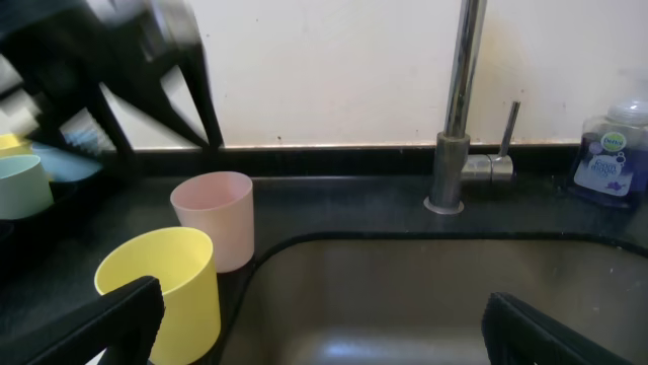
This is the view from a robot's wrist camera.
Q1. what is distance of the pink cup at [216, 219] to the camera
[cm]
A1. That's 29.8 cm.

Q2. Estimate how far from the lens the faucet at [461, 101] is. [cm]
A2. The depth is 35.4 cm.

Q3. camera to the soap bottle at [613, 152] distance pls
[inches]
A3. About 15.3 in.

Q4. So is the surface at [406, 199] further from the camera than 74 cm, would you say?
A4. no

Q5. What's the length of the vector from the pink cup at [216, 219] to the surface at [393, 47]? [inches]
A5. Approximately 12.4 in.

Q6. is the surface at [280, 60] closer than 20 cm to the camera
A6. no

